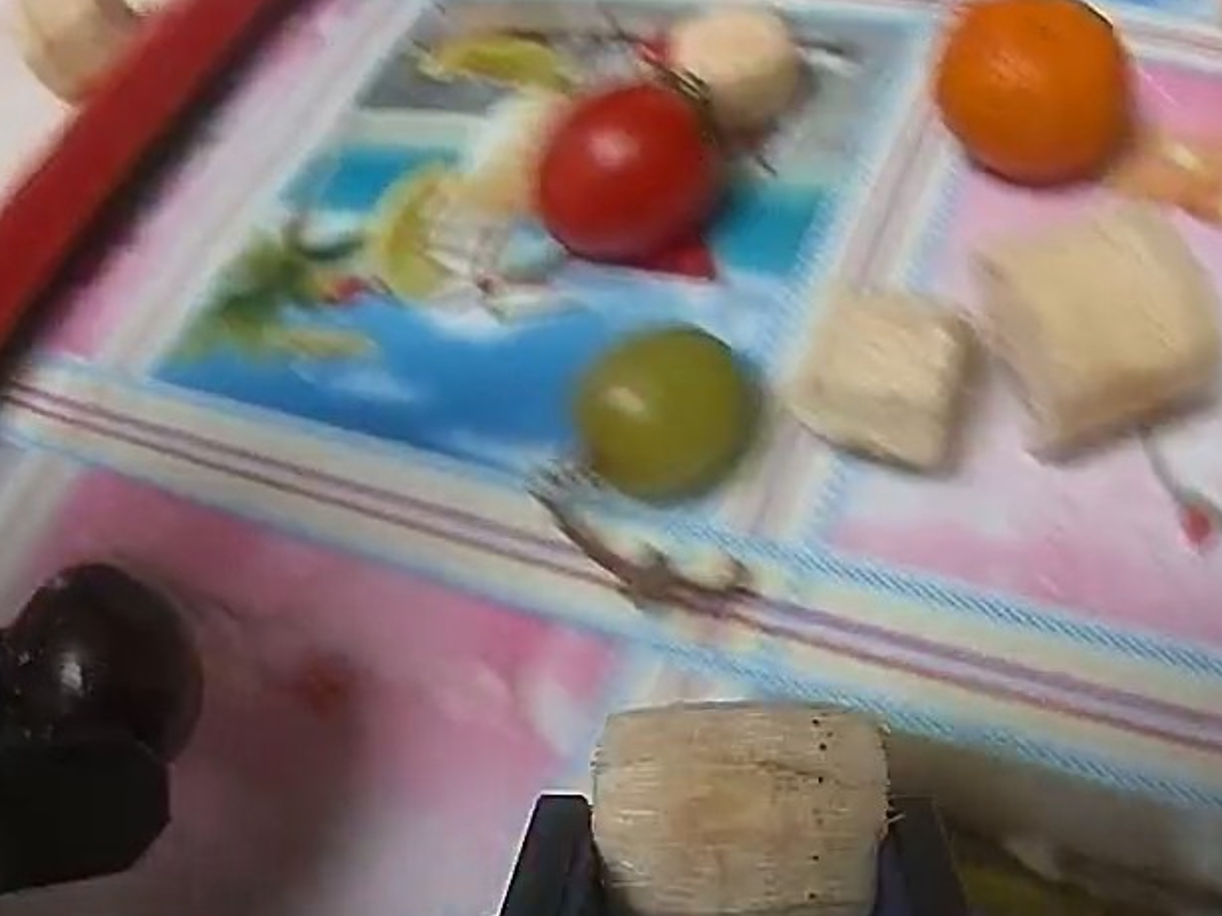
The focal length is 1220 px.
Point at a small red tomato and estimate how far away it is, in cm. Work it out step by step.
Pixel: (626, 177)
Edge pixels: (539, 212), (708, 137)
Span in pixels = √((708 - 539)² + (212 - 137)²) = 185 px
Real span ≈ 3.2 cm
Depth = focal length · real span / span in pixels = 1220 · 3.2 / 185 = 21.1 cm
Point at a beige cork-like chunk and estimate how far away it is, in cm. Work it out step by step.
Pixel: (736, 823)
Edge pixels: (595, 827), (883, 827)
Span in pixels = 883 - 595 = 288 px
Real span ≈ 2.6 cm
Depth = focal length · real span / span in pixels = 1220 · 2.6 / 288 = 11.0 cm
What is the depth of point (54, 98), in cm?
29.2
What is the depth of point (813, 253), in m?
0.211
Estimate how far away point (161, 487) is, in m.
0.210
